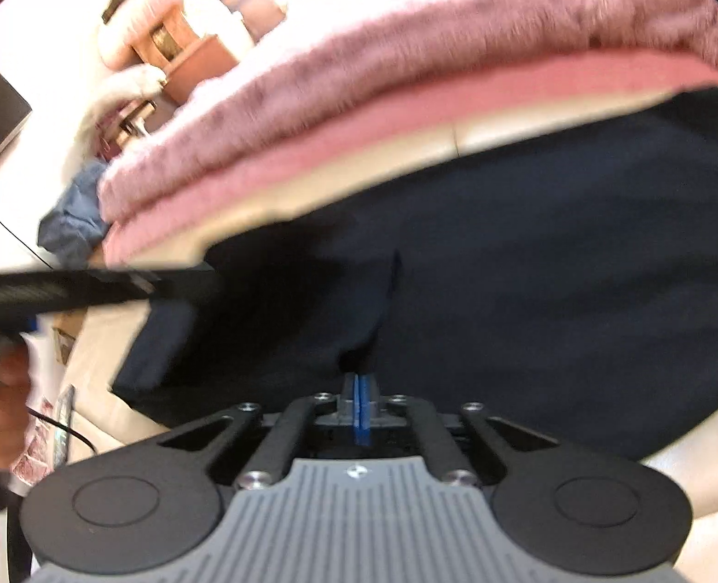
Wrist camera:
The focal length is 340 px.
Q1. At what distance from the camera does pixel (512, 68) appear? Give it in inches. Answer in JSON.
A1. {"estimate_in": 11.1}

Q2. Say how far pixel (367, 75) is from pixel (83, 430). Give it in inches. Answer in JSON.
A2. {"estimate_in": 24.8}

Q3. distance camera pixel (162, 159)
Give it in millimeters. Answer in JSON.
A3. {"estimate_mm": 490}

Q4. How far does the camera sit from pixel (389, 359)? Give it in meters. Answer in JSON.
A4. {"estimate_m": 0.187}

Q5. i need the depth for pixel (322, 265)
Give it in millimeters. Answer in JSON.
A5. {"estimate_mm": 247}

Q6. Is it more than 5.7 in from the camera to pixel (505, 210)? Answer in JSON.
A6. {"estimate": true}

